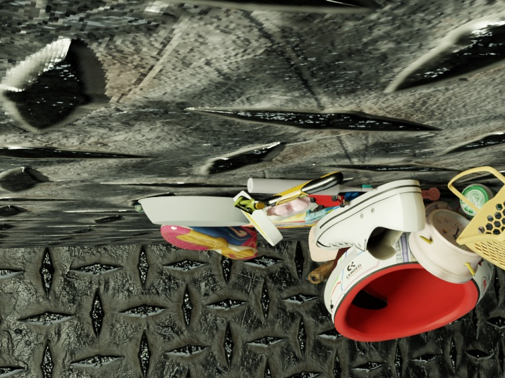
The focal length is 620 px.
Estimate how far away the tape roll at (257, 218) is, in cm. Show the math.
Edge pixels: (237, 194), (279, 241)
Real span across the line of sight ~ 9.5 cm
Span in the image = sqrt((279 - 237)**2 + (241 - 194)**2) = 63 px
Depth = focal length * real span / span in the image = 620 * 9.5 / 63 = 93.5 cm
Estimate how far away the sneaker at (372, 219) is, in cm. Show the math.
Edge pixels: (309, 243), (422, 199)
Real span across the line of sight ~ 19.0 cm
Span in the image = sqrt((422 - 309)**2 + (243 - 199)**2) = 121 px
Depth = focal length * real span / span in the image = 620 * 19.0 / 121 = 97.4 cm
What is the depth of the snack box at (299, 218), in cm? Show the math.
Edge pixels: (276, 226), (337, 207)
Real span across the line of sight ~ 12.4 cm
Span in the image = sqrt((337 - 276)**2 + (226 - 207)**2) = 64 px
Depth = focal length * real span / span in the image = 620 * 12.4 / 64 = 120.1 cm
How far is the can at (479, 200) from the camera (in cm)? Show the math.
Edge pixels: (462, 211), (487, 186)
Real span across the line of sight ~ 5.7 cm
Span in the image = sqrt((487 - 462)**2 + (211 - 186)**2) = 35 px
Depth = focal length * real span / span in the image = 620 * 5.7 / 35 = 101.0 cm
